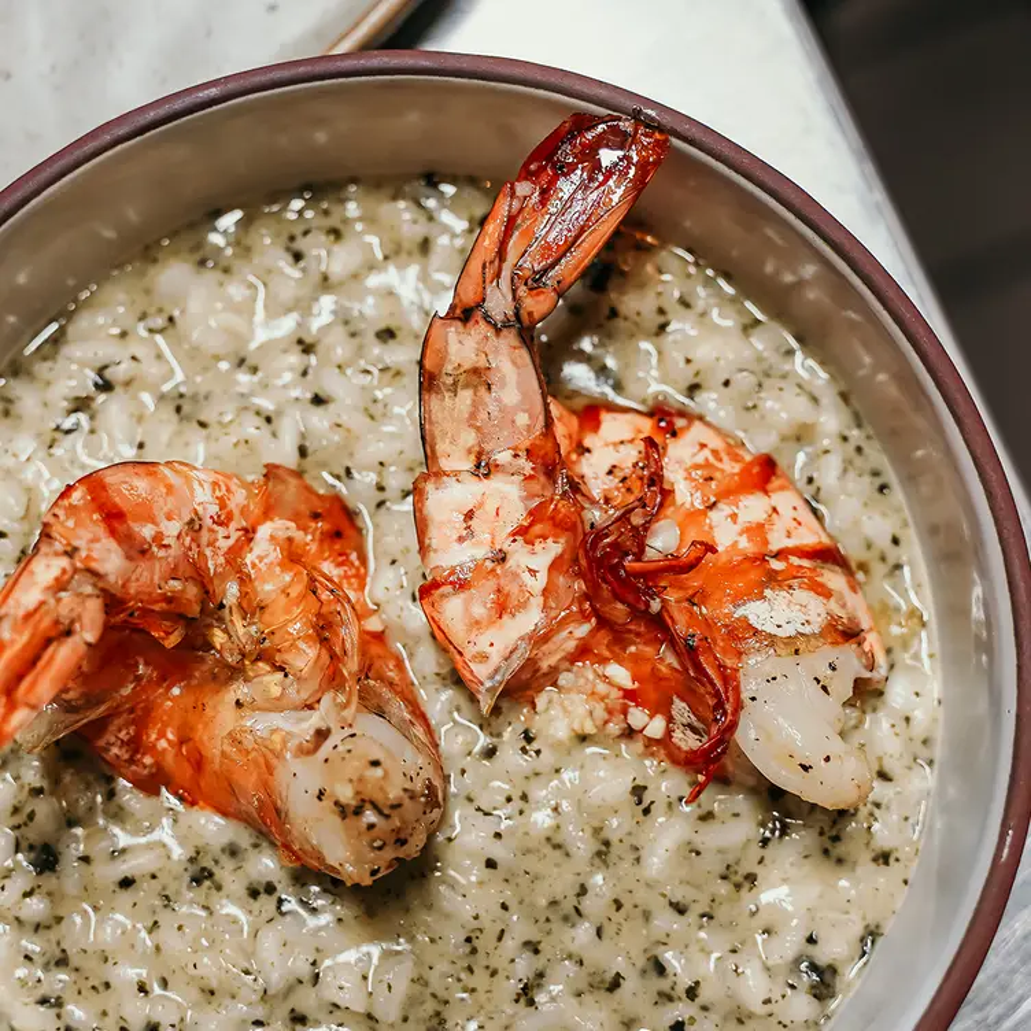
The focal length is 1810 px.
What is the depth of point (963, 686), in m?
0.257
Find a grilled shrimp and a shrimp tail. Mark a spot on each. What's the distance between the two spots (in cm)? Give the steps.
Grilled shrimp: at (624, 516), depth ≈ 24.8 cm
Shrimp tail: at (558, 215), depth ≈ 24.5 cm
Difference across the image ≈ 4.2 cm
Depth difference = 24.8 - 24.5 = 0.3 cm
Distance = sqrt(difference across the image^2 + depth difference^2) = sqrt(4.2^2 + 0.3^2) = 4.2 cm
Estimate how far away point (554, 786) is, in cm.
25.6
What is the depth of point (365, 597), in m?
0.261
